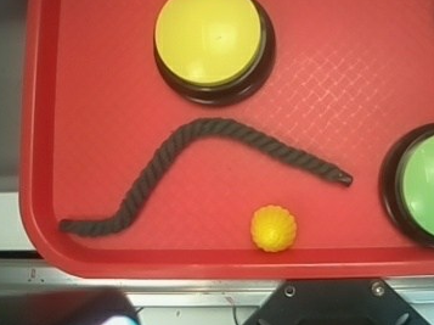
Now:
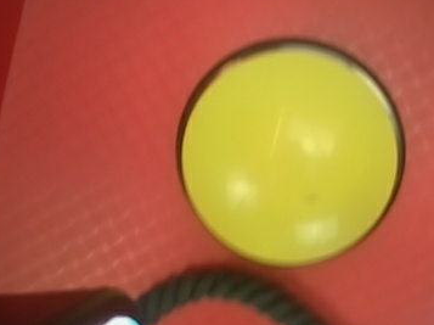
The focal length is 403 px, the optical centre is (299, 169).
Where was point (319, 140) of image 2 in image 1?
[218, 17]
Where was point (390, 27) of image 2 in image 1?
out of view
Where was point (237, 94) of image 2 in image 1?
[175, 10]
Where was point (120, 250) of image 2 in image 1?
[138, 132]
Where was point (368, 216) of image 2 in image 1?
[254, 44]
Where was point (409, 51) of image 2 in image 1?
out of view
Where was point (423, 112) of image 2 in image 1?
[279, 7]
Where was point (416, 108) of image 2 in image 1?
[275, 7]
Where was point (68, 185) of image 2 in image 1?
[101, 106]
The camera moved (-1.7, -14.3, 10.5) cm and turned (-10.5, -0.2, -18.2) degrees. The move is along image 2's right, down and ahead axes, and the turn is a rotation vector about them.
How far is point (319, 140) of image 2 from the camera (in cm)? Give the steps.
Same point in image 1: (218, 17)
Lens distortion: small
With the camera's turn undone = (218, 17) rotated by (10.5, 0.2, 18.2) degrees = (281, -94)
Shift in y = -94 - 140 = -234 px
Pixels from centre = -94 - 169 = -263 px
Depth = (focal length * move down - pixels from centre * move ahead) / shift = (403 * (-14.3) - (-263) * 10.5) / (-234) = (-5762.9 - (-2761.5)) / (-234) = -3001.4 / (-234) = 12.8 cm
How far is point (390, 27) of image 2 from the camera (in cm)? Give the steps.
Same point in image 1: out of view, so can't triangulate
Estimated depth ≈ 15.4 cm
